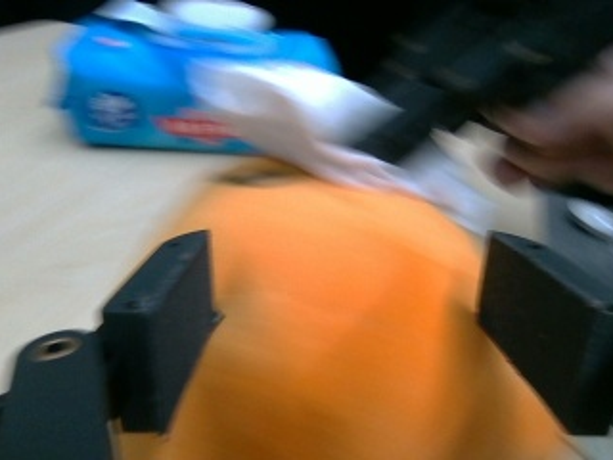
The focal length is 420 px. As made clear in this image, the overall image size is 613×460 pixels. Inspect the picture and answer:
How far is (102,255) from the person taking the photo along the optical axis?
0.229 metres

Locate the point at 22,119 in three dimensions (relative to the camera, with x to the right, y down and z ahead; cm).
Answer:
(-22.9, -8.9, 33.4)

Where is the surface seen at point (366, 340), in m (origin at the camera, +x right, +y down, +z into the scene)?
(0.016, 0.029, 0.111)

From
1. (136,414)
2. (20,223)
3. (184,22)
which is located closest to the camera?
(136,414)

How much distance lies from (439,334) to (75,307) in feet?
0.584

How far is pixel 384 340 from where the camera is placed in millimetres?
111

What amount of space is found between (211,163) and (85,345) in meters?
0.260

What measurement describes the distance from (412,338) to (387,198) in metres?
0.049

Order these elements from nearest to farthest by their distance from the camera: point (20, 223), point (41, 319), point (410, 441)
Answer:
1. point (410, 441)
2. point (41, 319)
3. point (20, 223)

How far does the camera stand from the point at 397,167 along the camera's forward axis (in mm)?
146

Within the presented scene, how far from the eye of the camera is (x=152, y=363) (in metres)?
0.067

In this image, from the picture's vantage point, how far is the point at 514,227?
28.9 centimetres

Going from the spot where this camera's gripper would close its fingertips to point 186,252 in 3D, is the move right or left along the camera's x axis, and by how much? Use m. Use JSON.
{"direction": "left", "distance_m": 0.035}

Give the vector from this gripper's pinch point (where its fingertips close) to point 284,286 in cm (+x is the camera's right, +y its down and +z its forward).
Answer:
(-1.7, 0.8, 0.3)

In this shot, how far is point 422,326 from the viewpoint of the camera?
103 millimetres

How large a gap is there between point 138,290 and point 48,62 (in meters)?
0.472

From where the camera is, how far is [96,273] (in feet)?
0.718

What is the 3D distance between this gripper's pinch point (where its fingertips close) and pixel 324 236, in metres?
0.013

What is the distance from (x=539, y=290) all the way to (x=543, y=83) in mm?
97

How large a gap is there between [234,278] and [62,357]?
1.85 inches

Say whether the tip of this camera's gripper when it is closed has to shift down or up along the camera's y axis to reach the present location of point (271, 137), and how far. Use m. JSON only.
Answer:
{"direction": "up", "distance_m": 0.039}

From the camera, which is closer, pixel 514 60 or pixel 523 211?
pixel 514 60

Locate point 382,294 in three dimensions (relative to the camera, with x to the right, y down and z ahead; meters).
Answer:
(0.021, 0.018, 0.117)

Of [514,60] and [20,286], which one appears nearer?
[514,60]

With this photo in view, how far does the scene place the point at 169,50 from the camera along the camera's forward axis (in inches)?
11.37

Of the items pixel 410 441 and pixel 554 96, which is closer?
pixel 410 441

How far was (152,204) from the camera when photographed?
10.56 inches
